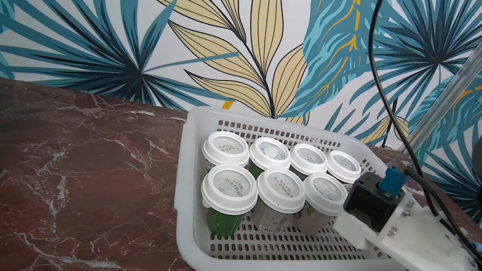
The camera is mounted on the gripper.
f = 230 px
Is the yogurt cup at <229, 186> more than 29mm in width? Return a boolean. true
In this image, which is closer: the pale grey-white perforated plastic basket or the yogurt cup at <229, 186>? Going with the pale grey-white perforated plastic basket.
